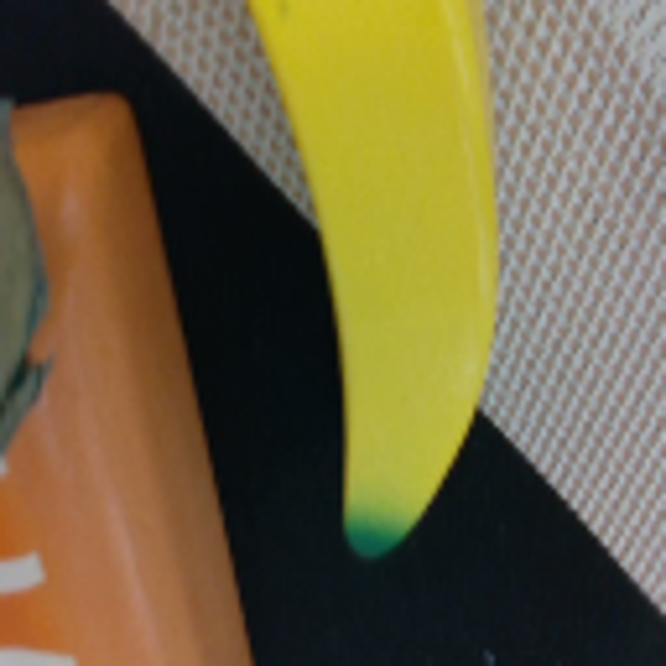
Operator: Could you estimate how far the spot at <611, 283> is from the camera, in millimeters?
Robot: 93
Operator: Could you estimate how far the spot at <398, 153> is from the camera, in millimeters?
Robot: 72
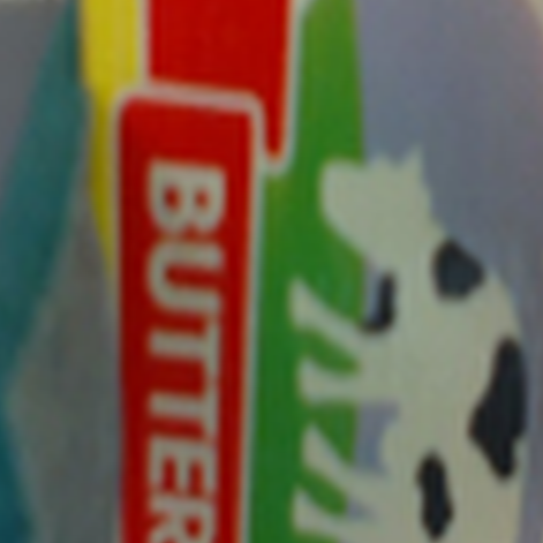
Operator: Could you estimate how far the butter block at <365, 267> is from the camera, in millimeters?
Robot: 66
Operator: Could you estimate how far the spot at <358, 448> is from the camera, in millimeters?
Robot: 70
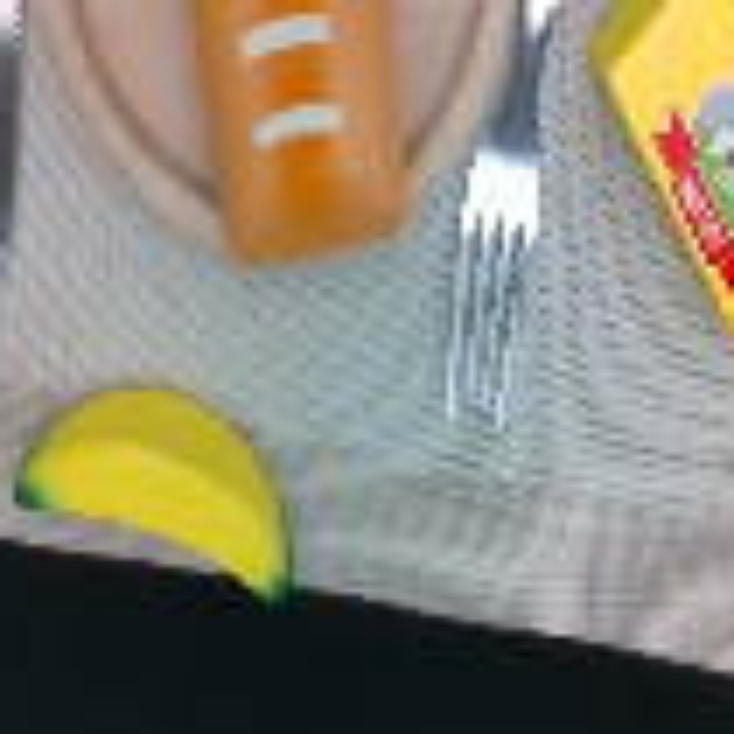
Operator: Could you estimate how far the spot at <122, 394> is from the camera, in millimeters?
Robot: 257
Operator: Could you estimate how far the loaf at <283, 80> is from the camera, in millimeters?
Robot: 202
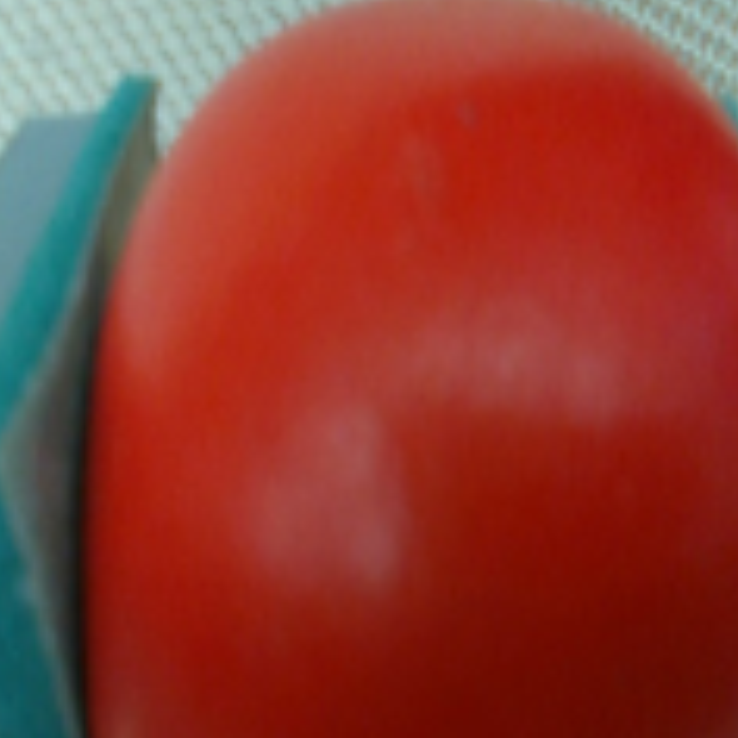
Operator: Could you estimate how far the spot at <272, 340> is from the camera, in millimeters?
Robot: 49
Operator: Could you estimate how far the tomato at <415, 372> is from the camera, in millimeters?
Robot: 47
